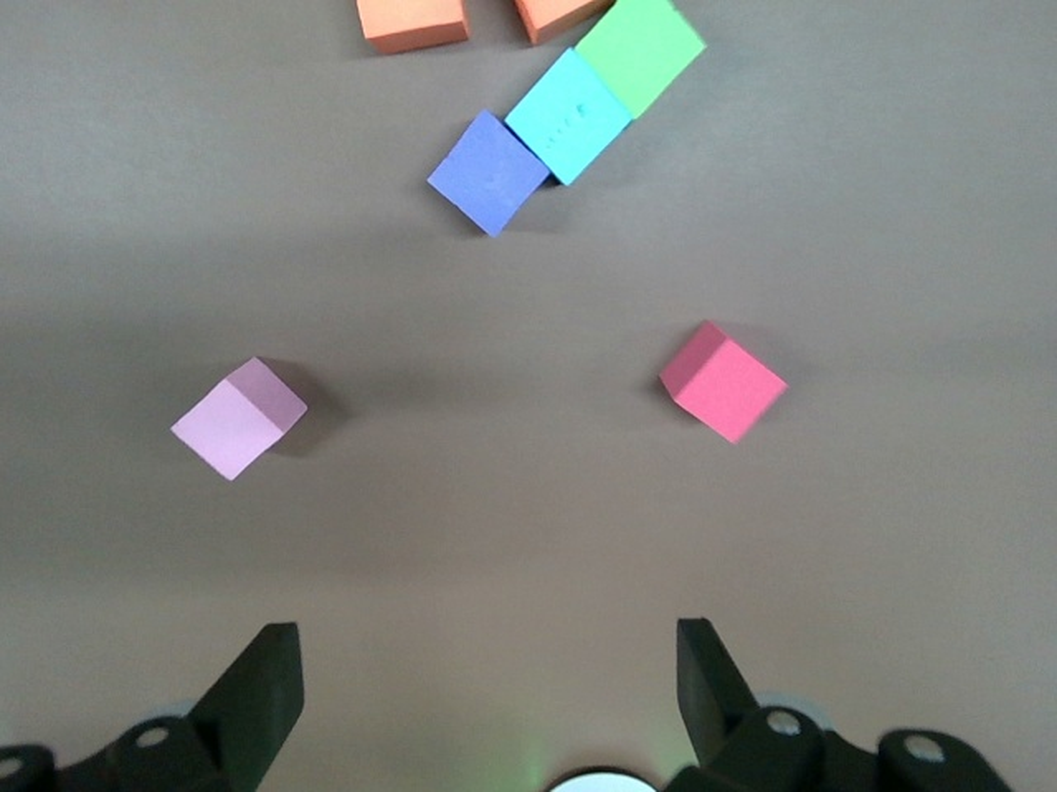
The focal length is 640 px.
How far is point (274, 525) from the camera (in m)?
0.576
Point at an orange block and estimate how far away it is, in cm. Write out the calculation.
Pixel: (398, 25)
Edge pixels: (362, 27), (468, 27)
Size in the image = 468 - 362 = 106 px
Real size ≈ 6.6 cm
Distance from the camera = focal length × real size / size in the image = 640 × 6.6 / 106 = 39.8 cm
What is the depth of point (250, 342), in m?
0.517
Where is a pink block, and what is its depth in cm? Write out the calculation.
Pixel: (714, 378)
Edge pixels: (681, 351), (759, 417)
Size in the image = √((759 - 681)² + (417 - 351)²) = 102 px
Real size ≈ 7.8 cm
Distance from the camera = focal length × real size / size in the image = 640 × 7.8 / 102 = 48.9 cm
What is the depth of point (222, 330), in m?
0.514
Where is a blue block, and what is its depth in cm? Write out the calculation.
Pixel: (489, 174)
Edge pixels: (459, 207), (518, 140)
Size in the image = √((518 - 459)² + (207 - 140)²) = 89 px
Real size ≈ 5.7 cm
Distance from the camera = focal length × real size / size in the image = 640 × 5.7 / 89 = 41.0 cm
